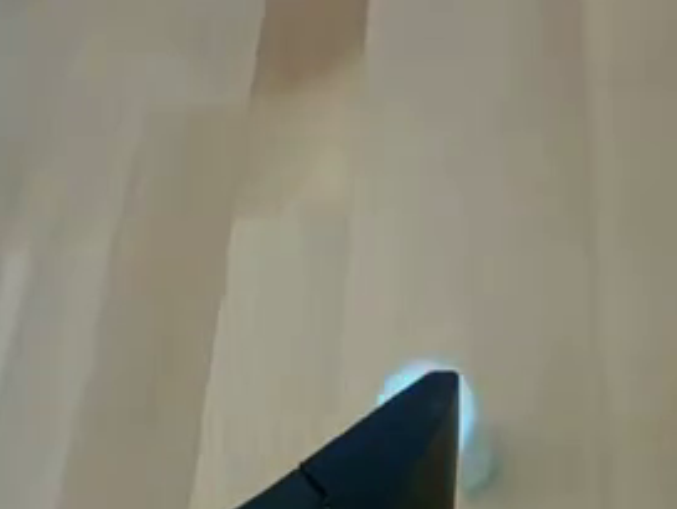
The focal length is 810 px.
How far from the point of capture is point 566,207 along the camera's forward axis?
0.288 m

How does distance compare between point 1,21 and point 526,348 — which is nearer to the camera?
point 526,348

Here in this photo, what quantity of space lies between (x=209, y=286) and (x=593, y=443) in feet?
0.509

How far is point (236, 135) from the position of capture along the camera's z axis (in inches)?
13.75

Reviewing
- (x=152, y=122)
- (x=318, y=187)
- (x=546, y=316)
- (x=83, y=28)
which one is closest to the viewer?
(x=546, y=316)

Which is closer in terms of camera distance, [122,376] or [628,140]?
[628,140]

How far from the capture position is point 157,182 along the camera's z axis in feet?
1.148

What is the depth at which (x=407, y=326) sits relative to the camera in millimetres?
288

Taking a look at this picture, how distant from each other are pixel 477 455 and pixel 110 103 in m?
0.226

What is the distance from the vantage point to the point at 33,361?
330mm

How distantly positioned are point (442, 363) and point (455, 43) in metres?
0.140

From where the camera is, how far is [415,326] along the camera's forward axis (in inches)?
11.29

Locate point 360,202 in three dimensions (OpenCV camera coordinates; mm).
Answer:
(10, -20, 316)

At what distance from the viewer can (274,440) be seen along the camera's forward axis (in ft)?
0.935

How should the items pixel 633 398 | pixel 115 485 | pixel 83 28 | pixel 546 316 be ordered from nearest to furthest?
pixel 633 398
pixel 546 316
pixel 115 485
pixel 83 28

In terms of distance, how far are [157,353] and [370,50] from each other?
150mm

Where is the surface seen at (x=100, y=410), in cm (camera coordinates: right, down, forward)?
(-8.3, 5.7, 31.2)

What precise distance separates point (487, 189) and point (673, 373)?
98mm

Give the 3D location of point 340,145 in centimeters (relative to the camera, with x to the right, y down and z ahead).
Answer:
(0.3, -4.4, 33.1)

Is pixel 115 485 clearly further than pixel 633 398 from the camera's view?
Yes

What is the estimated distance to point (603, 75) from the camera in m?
0.308

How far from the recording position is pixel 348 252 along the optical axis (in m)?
0.308

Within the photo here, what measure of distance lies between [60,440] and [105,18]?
19.8cm
